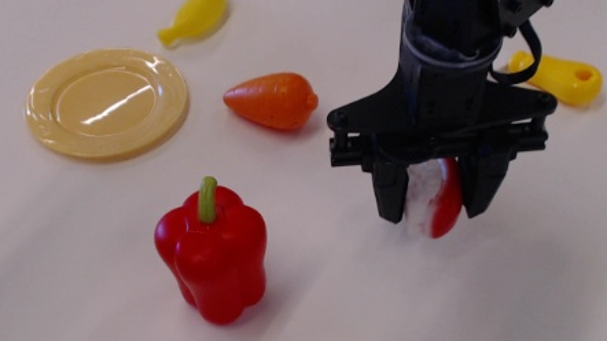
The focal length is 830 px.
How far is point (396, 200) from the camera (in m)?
0.400
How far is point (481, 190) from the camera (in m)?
0.401
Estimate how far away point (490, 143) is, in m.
0.383
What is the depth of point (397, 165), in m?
0.379
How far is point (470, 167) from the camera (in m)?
0.408
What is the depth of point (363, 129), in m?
0.369
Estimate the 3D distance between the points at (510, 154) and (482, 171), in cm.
1.5
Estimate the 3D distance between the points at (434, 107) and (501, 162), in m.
0.051
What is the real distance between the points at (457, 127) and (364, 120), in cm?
4.1
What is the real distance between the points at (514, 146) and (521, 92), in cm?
2.4
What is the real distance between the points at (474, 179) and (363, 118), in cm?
6.9
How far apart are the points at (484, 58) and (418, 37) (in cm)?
2.8
